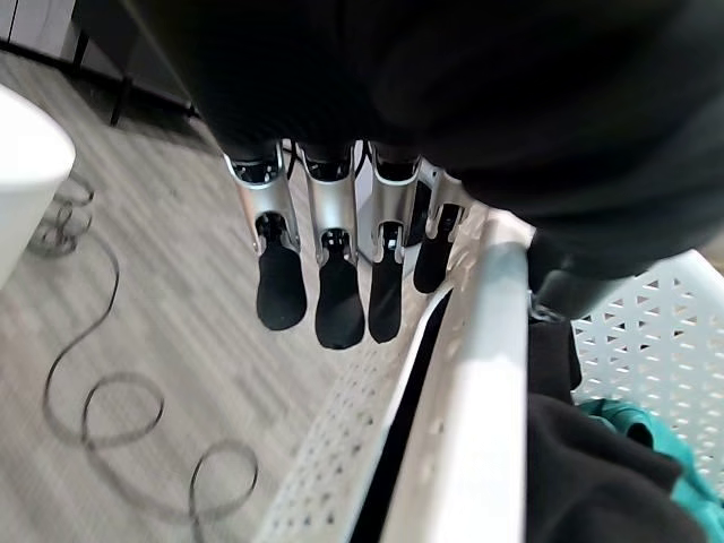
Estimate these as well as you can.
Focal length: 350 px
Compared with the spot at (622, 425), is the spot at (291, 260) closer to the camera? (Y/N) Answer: Y
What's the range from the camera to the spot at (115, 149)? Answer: 1365mm
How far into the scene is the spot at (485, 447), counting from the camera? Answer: 70mm
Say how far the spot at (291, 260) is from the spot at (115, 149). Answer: 1657mm
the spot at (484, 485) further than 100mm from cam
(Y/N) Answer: N
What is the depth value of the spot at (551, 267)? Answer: 94mm
